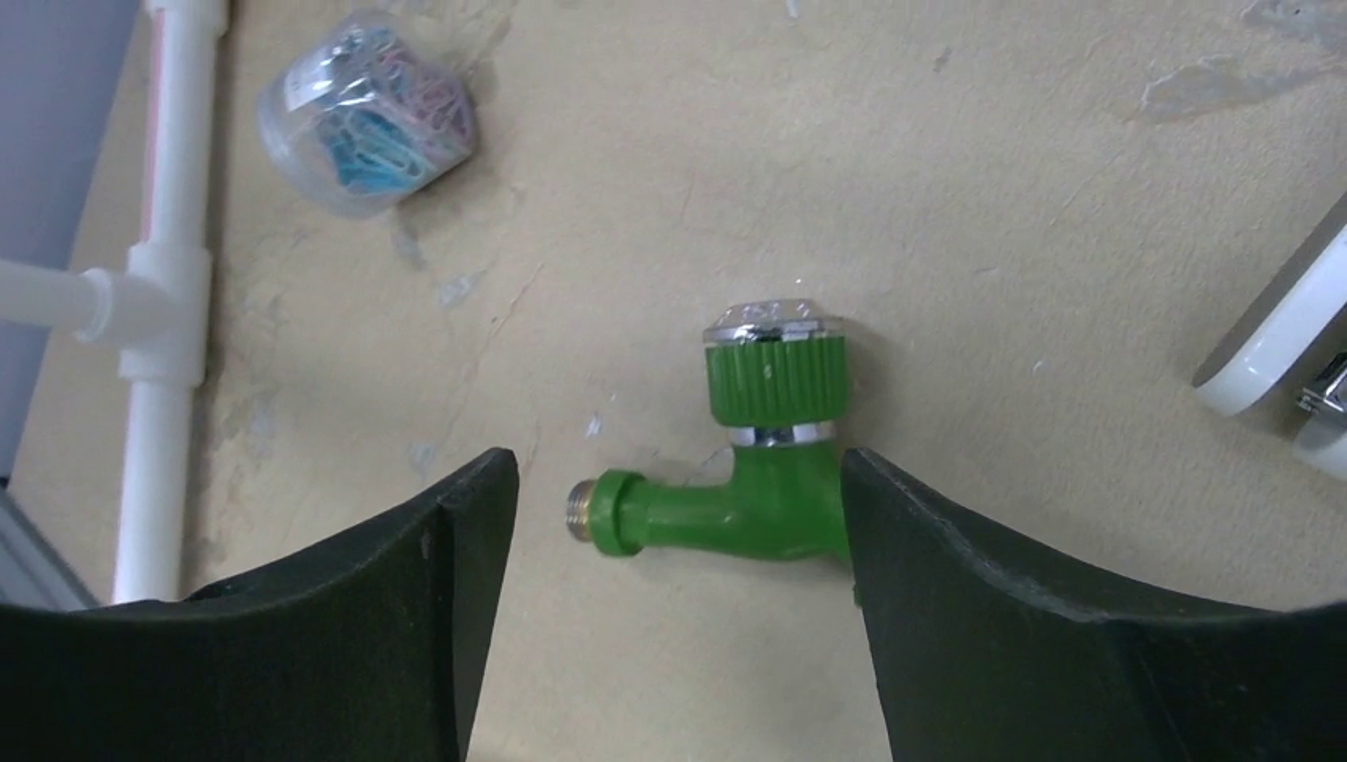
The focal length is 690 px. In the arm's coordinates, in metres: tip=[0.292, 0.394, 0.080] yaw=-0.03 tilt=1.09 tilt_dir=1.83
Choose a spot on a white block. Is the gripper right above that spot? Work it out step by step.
White block: at (1271, 342)
Spot straight below the gripper: (750, 465)
Offset right in the image ~ 0.111 m
Offset up in the image ~ 0.023 m
Image right, in the arm's axes = (cos(yaw), sin(yaw)) = (cos(-0.03), sin(-0.03)) = (1.000, -0.030)
Image up, in the arm's axes = (-sin(yaw), cos(yaw)) = (0.030, 1.000)
Move = offset right * image right + offset up * image up = 0.111 * (1.000, -0.030) + 0.023 * (0.030, 1.000) = (0.112, 0.020) m
New position = tip + move = (0.292, 0.394) + (0.112, 0.020) = (0.404, 0.414) m
Distance to move = sqrt(0.112**2 + 0.020**2) = 0.114 m
Lined up (within 0.02 m)? 0.114 >= 0.02, so no
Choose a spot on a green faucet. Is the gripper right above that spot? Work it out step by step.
Green faucet: at (747, 516)
Spot straight below the gripper: (750, 465)
Offset right in the image ~ -0.003 m
Offset up in the image ~ -0.013 m
Image right, in the arm's axes = (cos(yaw), sin(yaw)) = (cos(-0.03), sin(-0.03)) = (1.000, -0.030)
Image up, in the arm's axes = (-sin(yaw), cos(yaw)) = (0.030, 1.000)
Move = offset right * image right + offset up * image up = -0.003 * (1.000, -0.030) + (-0.013) * (0.030, 1.000) = (-0.003, -0.013) m
New position = tip + move = (0.292, 0.394) + (-0.003, -0.013) = (0.289, 0.381) m
Distance to move = sqrt((-0.003)**2 + (-0.013)**2) = 0.013 m
Lined up (within 0.02 m)? 0.013 < 0.02, so yes
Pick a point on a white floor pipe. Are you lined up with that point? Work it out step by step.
White floor pipe: at (159, 318)
Spot straight below the gripper: (750, 465)
Offset right in the image ~ -0.293 m
Offset up in the image ~ 0.071 m
Image right, in the arm's axes = (cos(yaw), sin(yaw)) = (cos(-0.03), sin(-0.03)) = (1.000, -0.030)
Image up, in the arm's axes = (-sin(yaw), cos(yaw)) = (0.030, 1.000)
Move = offset right * image right + offset up * image up = -0.293 * (1.000, -0.030) + 0.071 * (0.030, 1.000) = (-0.291, 0.080) m
New position = tip + move = (0.292, 0.394) + (-0.291, 0.080) = (0.001, 0.474) m
Distance to move = sqrt((-0.291)**2 + 0.080**2) = 0.302 m
Lined up (within 0.02 m)? 0.302 >= 0.02, so no
